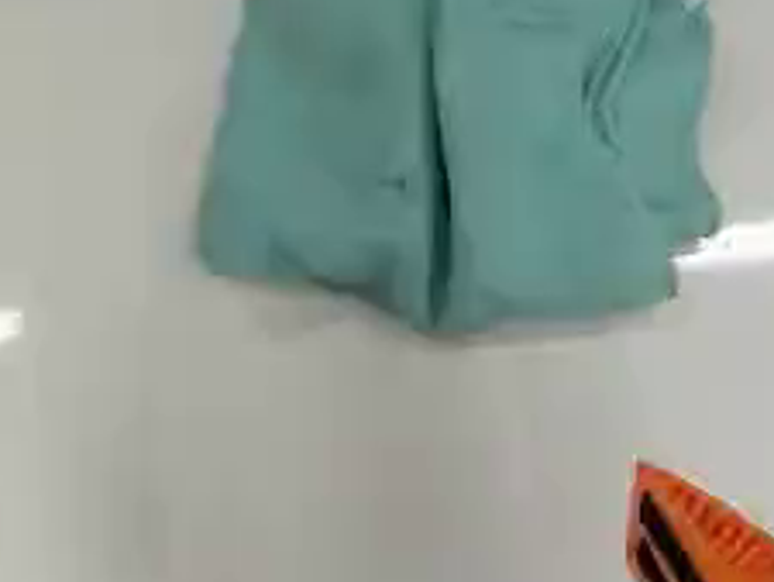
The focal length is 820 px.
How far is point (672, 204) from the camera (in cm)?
34.7
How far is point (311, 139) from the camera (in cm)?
35.8
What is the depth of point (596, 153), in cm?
35.0
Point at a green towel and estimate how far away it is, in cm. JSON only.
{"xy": [455, 139], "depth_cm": 34.6}
